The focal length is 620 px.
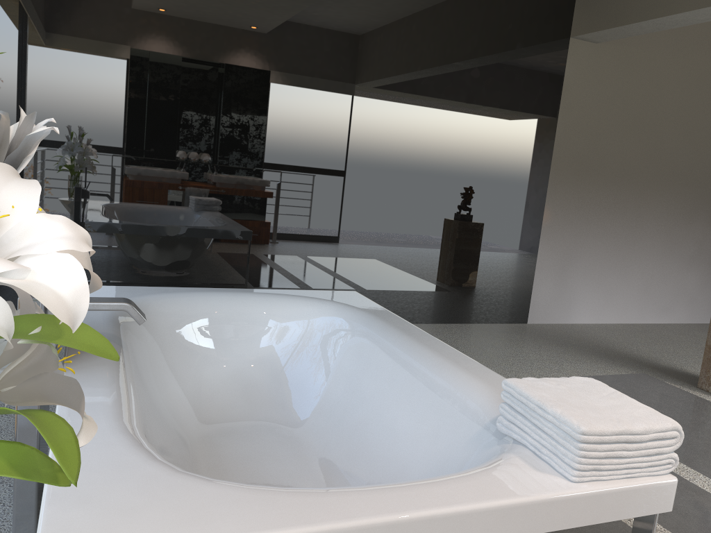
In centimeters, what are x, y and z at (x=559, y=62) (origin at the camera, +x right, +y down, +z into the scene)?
(160, -155, 482)

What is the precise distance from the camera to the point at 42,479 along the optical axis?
2.13 feet

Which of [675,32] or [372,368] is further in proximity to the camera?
[675,32]

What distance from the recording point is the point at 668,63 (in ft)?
17.2

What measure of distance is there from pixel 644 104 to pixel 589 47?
77 centimetres

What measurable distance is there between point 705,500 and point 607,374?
5.18ft

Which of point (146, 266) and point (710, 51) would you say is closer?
point (146, 266)

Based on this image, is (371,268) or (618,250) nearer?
(371,268)

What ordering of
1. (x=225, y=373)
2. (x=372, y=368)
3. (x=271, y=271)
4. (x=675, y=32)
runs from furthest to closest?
(x=675, y=32) > (x=271, y=271) > (x=225, y=373) > (x=372, y=368)

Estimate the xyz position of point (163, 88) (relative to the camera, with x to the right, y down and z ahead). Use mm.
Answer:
(-1171, -1048, 3754)

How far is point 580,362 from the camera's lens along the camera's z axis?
163 inches

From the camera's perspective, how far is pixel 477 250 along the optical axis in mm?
4836

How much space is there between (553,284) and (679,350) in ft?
3.50

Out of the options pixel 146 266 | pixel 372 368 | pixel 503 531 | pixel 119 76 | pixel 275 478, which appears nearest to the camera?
pixel 503 531

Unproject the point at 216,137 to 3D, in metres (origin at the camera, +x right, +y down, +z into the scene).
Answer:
(-0.89, -0.79, 3.93)

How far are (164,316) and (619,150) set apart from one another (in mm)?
4173

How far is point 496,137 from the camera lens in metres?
4.72

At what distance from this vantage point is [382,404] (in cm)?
227

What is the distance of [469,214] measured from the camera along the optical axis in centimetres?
475

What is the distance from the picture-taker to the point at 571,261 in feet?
17.1

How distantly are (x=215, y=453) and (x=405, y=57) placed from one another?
10.1ft

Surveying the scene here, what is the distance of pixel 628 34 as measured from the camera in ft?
14.9

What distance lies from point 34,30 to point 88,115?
0.52m
